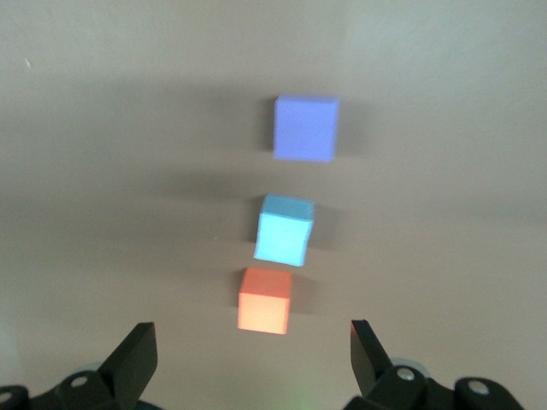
**Does the orange block seen at x=265, y=294 have a width larger than 40 mm? Return JSON.**
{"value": true}

**Grasp planning: width of the blue block seen at x=285, y=222 in millimetres? Return JSON.**
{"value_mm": 58}

**I'd like to know the distance between the blue block seen at x=285, y=222 and the orange block seen at x=265, y=294. I need it in millimetres. Return JSON.**
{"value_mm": 108}

**what depth is the orange block seen at x=265, y=294 at
I need it in millimetres. Return JSON.**
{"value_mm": 421}

